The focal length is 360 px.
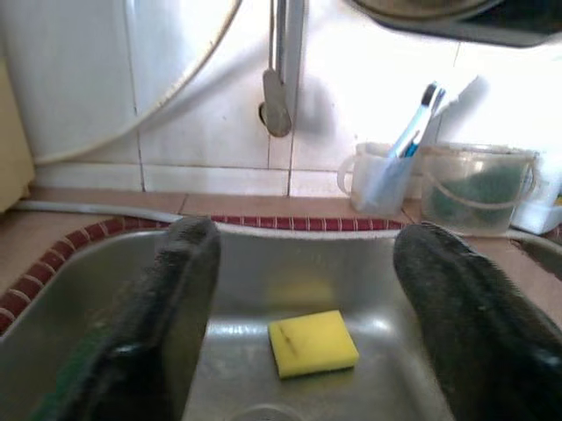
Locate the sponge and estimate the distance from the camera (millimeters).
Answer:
(313, 343), 416 millimeters

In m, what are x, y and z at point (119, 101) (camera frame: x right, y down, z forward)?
(-0.188, -0.123, 0.406)

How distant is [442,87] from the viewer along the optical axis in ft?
1.182

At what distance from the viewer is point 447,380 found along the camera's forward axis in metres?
0.073

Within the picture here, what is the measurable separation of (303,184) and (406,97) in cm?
16.6

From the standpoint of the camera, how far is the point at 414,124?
380mm

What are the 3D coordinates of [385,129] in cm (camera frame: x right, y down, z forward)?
(12.6, -10.0, 45.1)

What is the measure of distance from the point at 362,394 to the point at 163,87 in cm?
40.9

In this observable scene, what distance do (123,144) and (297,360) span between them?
323 millimetres

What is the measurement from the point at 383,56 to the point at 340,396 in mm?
387

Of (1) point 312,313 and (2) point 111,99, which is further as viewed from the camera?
(1) point 312,313

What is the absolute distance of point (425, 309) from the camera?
0.085m

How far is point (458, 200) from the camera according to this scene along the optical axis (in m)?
0.380

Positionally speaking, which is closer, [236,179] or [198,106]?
[198,106]

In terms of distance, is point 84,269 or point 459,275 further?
point 84,269

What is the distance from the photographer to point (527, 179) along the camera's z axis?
1.352ft

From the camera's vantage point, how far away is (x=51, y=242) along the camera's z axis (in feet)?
1.095

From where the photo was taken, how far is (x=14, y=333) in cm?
25.6
